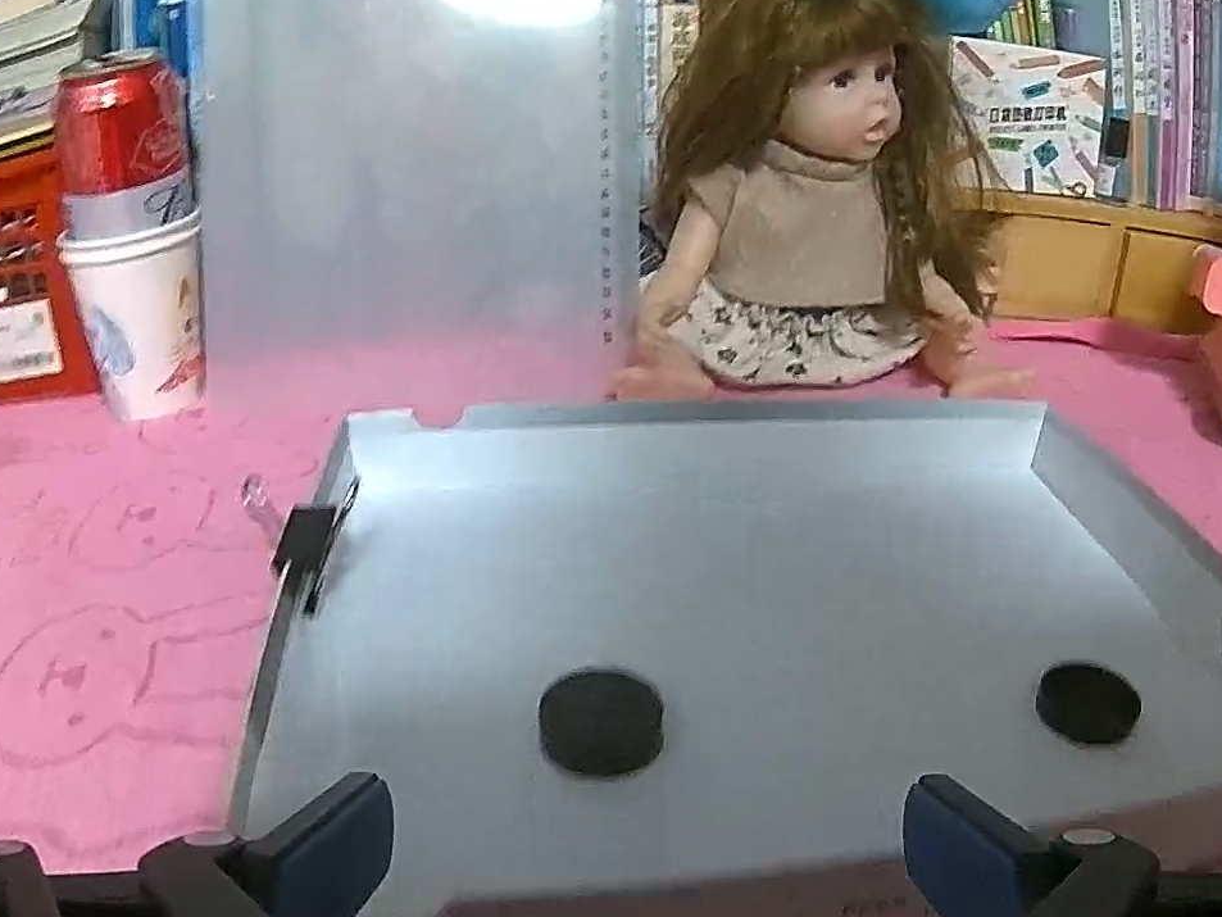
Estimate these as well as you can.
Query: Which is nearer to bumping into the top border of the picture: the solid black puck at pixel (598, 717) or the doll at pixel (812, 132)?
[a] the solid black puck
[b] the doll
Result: [b]
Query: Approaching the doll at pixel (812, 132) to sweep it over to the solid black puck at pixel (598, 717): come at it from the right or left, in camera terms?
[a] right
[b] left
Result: [a]
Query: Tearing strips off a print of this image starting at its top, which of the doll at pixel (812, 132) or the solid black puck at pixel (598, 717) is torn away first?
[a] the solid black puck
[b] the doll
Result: [b]
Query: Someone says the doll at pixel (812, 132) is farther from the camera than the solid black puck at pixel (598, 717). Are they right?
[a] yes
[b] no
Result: [a]
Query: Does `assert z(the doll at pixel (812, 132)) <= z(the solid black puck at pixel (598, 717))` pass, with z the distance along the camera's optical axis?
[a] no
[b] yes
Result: [a]
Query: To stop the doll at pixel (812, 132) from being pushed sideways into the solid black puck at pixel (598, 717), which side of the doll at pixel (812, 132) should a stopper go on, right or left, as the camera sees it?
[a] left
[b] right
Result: [a]
